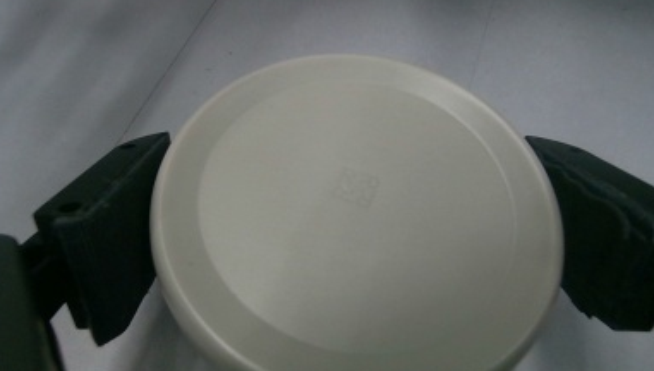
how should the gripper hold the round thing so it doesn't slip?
grip it evenly on opposite sides of its rim and keep it steady.
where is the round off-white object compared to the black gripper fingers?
between the two fingers
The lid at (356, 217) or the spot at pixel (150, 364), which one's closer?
the lid at (356, 217)
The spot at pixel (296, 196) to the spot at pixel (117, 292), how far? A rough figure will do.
4 cm
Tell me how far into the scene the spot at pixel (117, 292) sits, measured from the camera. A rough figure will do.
7 cm
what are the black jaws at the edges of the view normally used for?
they're used for grasping and holding objects.
